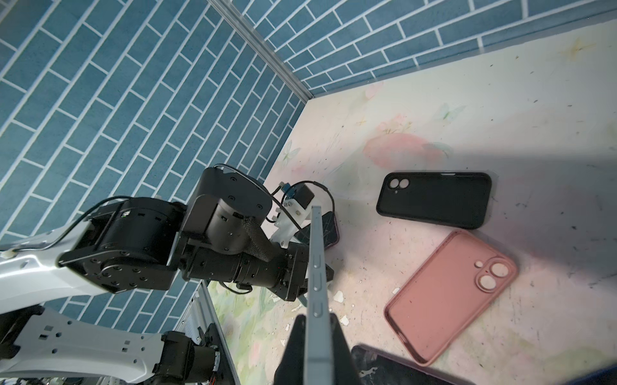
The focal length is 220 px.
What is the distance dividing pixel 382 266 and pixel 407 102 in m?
0.319

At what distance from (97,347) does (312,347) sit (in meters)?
0.428

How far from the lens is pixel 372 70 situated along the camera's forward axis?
0.582 m

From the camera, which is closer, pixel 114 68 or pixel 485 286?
pixel 485 286

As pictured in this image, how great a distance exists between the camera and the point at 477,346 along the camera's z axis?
0.227 metres

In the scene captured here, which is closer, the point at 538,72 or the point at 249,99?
the point at 538,72

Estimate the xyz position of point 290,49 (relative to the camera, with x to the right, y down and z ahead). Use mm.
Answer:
(-71, -442, 675)

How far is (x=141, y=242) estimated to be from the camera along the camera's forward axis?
0.582 feet

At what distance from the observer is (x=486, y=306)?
231 mm

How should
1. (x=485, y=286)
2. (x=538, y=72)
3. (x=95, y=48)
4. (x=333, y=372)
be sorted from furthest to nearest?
(x=95, y=48) → (x=538, y=72) → (x=485, y=286) → (x=333, y=372)

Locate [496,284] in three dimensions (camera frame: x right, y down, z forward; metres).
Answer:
(0.199, 0.085, 0.237)

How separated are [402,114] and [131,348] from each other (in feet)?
2.037

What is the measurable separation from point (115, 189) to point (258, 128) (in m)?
0.438

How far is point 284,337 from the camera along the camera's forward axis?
0.406 meters

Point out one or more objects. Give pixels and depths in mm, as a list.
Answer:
- black case [434,200]: 320 mm
- phone [330,230]: 429 mm
- pink case [447,300]: 261 mm

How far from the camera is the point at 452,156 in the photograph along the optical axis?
33.4 cm

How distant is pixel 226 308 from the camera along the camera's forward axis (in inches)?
22.96

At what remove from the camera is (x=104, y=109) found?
536mm
